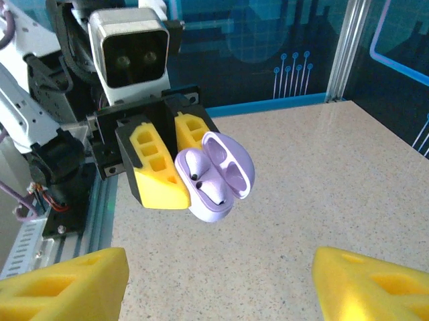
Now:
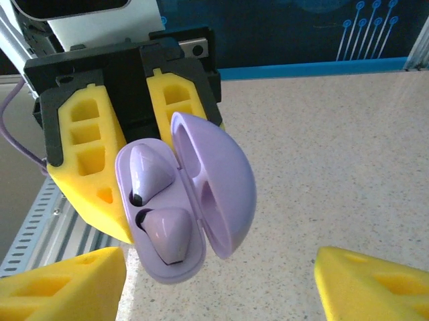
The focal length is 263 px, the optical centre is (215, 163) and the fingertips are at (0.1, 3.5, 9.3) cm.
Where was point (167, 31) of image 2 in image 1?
[173, 89]
